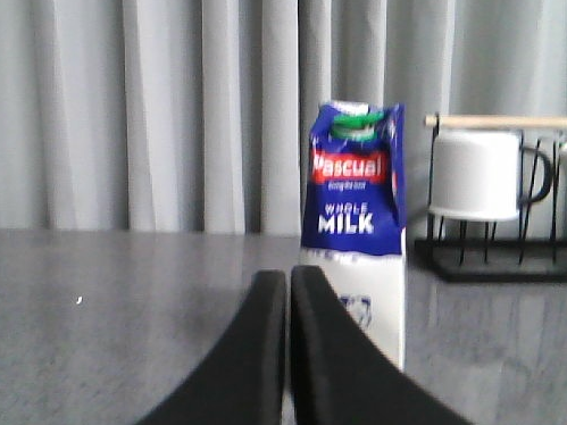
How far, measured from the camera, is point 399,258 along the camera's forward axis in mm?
364

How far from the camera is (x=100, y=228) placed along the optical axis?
2.709 feet

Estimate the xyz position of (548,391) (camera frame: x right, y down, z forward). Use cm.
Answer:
(19.3, 13.0, 41.6)

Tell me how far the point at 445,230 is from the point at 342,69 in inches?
10.53

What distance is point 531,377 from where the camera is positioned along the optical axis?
43.4cm

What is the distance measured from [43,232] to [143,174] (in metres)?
0.16

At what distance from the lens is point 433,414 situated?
0.07m

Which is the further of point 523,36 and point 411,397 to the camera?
point 523,36

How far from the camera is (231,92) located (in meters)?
0.76

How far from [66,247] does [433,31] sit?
0.56 meters

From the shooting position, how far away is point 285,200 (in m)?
0.80

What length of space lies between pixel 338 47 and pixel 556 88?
0.31m

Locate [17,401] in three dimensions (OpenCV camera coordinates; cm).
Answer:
(-18.0, 12.7, 39.7)

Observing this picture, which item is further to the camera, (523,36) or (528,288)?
(523,36)

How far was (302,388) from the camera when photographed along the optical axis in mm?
87

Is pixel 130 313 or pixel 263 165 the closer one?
pixel 130 313

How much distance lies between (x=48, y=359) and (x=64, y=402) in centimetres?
6.7

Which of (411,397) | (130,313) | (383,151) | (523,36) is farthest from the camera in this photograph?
(523,36)

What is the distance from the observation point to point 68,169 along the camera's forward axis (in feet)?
2.59

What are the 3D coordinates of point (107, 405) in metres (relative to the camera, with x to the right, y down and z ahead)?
(-0.118, 0.129, 0.393)

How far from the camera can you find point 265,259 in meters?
0.70

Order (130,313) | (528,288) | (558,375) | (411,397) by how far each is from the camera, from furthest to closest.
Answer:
(528,288)
(130,313)
(558,375)
(411,397)

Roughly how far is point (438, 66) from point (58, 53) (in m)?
0.51
